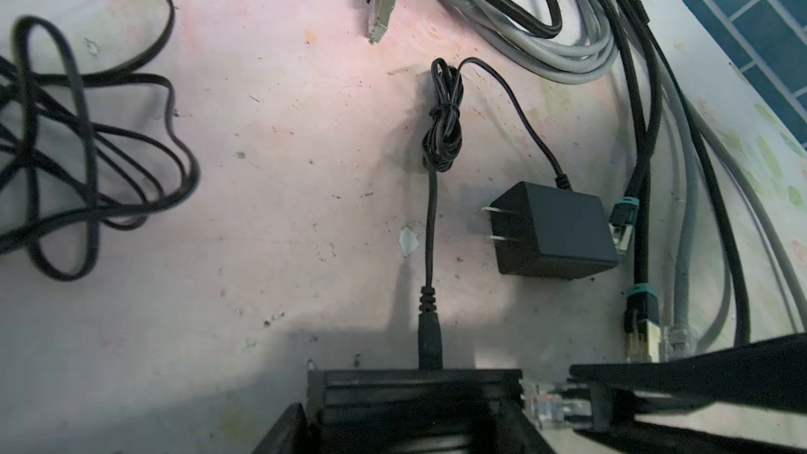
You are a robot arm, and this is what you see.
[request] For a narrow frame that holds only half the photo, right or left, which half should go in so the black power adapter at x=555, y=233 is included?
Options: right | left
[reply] right
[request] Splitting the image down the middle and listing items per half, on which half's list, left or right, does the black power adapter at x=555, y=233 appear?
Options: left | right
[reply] right
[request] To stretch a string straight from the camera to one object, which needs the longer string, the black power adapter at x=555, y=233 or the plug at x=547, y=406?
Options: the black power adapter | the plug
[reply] the black power adapter
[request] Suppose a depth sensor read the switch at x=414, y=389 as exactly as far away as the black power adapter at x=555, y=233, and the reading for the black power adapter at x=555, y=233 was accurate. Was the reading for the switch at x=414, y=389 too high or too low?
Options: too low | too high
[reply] too high
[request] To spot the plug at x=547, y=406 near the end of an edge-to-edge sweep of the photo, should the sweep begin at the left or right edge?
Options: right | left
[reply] left
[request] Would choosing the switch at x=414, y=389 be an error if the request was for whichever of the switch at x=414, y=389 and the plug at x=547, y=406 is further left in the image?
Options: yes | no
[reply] no
